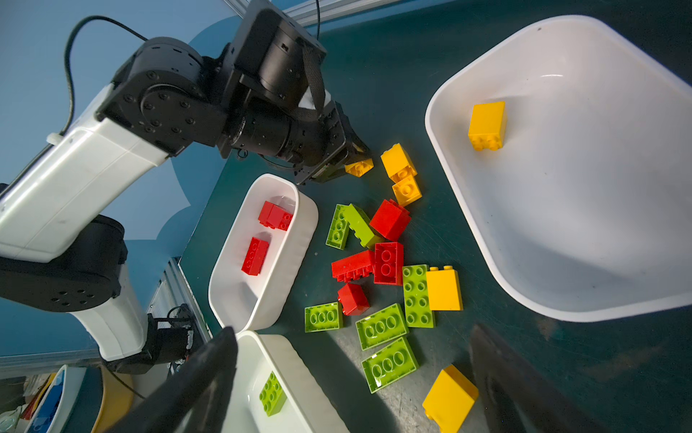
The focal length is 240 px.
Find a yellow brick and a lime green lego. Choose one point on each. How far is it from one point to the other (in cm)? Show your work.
Yellow brick: pixel (443, 280), depth: about 26.6 cm
Lime green lego: pixel (393, 363), depth: about 27.6 cm
Offset in the image plane: about 10.6 cm
Depth offset = 27.6 - 26.6 = 1.0 cm
Total distance = sqrt(offset in the image plane^2 + depth offset^2) = sqrt(10.6^2 + 1.0^2) = 10.6 cm
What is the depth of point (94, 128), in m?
0.202
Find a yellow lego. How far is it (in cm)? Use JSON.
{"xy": [488, 119], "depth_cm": 27.3}
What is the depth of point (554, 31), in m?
0.239
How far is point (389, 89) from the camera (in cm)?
42.3
